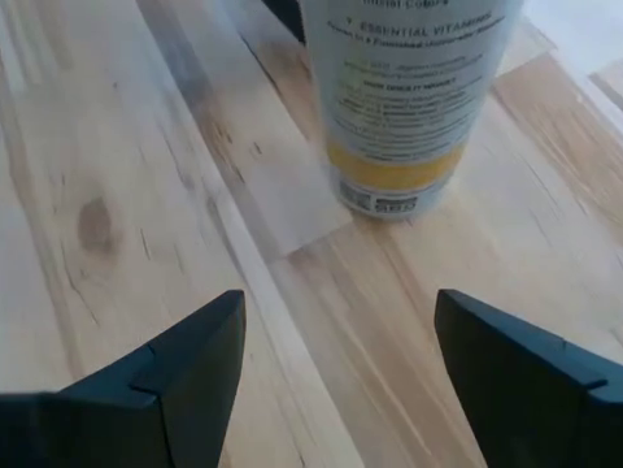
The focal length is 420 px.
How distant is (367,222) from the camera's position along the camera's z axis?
18.6 centimetres

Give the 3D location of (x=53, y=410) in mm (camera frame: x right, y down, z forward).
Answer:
(-23, 16, 37)

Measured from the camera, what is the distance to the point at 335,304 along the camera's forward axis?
0.17 m

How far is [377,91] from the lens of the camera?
0.372 ft

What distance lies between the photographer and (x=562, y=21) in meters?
0.21

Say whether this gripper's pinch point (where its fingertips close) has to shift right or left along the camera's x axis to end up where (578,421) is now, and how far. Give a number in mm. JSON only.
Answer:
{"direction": "right", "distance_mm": 28}

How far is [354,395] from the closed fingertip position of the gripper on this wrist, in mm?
68

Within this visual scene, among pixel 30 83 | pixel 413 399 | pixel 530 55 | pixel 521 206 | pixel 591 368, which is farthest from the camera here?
pixel 30 83

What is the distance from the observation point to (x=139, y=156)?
21.2 centimetres

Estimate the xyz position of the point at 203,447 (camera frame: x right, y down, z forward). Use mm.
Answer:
(-20, 38, 75)

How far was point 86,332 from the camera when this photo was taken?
18.2cm

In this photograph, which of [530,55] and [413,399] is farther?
[530,55]

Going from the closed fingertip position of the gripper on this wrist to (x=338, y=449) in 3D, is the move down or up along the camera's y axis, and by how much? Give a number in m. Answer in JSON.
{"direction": "down", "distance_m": 0.061}

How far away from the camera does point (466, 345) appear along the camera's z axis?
90mm

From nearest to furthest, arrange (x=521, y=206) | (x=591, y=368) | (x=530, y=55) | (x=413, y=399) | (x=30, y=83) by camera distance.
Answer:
(x=591, y=368) → (x=413, y=399) → (x=521, y=206) → (x=530, y=55) → (x=30, y=83)

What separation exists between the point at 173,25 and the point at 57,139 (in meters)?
0.09

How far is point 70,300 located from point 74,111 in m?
0.11

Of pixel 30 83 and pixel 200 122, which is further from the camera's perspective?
pixel 30 83

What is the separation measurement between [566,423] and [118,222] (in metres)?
0.19

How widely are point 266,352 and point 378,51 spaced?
120 mm

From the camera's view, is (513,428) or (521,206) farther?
(521,206)

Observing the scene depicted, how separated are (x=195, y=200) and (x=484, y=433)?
157 millimetres

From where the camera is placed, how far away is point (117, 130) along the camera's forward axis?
0.722 feet

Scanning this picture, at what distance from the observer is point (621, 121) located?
0.19m

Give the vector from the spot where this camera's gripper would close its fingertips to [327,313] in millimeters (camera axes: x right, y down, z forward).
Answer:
(-3, 14, 64)

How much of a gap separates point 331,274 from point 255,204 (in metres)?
0.05

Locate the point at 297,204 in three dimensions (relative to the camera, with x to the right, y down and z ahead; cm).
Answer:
(-0.6, -1.3, 19.3)
